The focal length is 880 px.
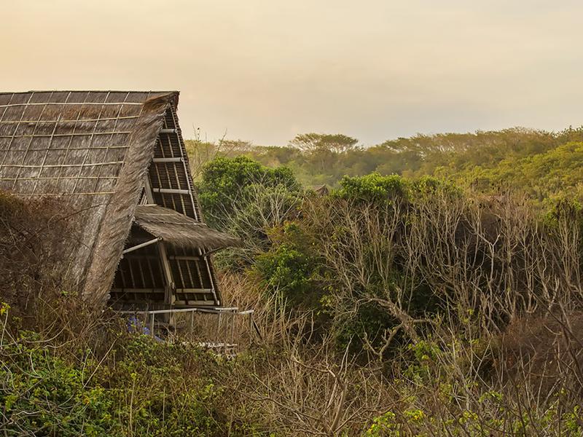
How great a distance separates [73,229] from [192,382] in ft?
13.7

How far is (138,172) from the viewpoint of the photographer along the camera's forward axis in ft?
47.5

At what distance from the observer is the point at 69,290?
12.5 meters

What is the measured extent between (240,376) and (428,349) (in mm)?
5351

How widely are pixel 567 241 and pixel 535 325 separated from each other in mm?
3060

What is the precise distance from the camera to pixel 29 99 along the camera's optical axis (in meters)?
17.4

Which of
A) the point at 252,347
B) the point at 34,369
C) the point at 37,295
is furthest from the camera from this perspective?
the point at 252,347

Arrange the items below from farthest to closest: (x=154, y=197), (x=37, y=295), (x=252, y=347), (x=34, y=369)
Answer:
(x=154, y=197) > (x=252, y=347) > (x=37, y=295) > (x=34, y=369)

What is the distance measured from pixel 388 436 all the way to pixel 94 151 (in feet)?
28.7

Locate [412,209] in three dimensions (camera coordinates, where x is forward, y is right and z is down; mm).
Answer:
(20594, 2845, -214)

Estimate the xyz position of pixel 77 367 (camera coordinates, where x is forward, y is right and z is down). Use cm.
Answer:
(1018, -248, 173)

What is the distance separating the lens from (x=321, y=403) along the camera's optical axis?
9711mm

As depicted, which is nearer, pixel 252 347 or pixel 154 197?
pixel 252 347

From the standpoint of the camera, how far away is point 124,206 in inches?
546

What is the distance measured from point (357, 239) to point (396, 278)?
1.21m

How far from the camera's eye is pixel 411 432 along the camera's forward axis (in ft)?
22.9

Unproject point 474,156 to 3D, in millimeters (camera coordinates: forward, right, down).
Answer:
(41812, 8726, -2966)

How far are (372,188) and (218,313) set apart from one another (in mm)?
6482

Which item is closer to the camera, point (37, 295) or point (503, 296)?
point (37, 295)

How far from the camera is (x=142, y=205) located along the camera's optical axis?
16.1 metres

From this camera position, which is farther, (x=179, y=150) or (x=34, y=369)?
(x=179, y=150)

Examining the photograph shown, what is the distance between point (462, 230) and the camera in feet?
64.4

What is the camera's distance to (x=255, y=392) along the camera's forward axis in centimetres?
985
